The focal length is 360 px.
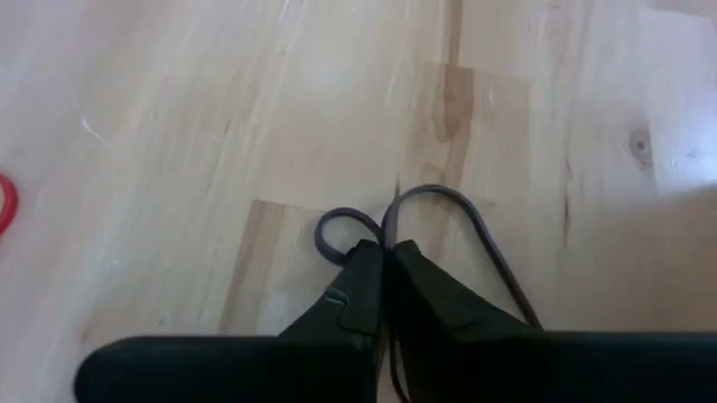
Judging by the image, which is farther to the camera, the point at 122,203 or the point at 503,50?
the point at 503,50

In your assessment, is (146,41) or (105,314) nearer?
(105,314)

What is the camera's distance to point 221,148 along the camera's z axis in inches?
3.94

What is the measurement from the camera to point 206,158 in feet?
0.325

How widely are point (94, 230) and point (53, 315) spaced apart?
0.021 meters

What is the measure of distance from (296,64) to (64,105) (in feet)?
0.227

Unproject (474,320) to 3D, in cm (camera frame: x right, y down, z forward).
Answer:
(2.0, 2.1, 6.3)

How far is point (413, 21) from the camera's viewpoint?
4.67 inches

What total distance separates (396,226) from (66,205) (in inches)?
3.38

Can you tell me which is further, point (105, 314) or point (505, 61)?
point (505, 61)

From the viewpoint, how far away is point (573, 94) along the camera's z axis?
0.114 metres

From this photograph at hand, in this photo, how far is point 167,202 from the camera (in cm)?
9.4

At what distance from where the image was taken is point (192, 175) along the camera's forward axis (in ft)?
0.318

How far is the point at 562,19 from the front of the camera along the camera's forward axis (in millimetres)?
125

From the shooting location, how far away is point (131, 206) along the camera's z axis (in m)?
0.093

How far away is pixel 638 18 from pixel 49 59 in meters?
0.196

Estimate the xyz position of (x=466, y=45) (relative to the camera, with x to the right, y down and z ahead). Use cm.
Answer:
(3.6, -4.9, 11.7)

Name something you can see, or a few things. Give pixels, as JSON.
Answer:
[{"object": "dark brown rubber band", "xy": [462, 198]}]
